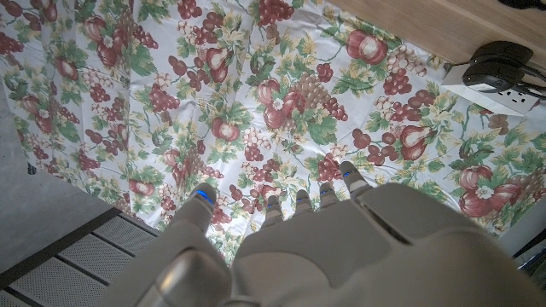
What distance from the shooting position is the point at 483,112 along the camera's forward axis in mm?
428

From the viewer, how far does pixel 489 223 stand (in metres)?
0.488
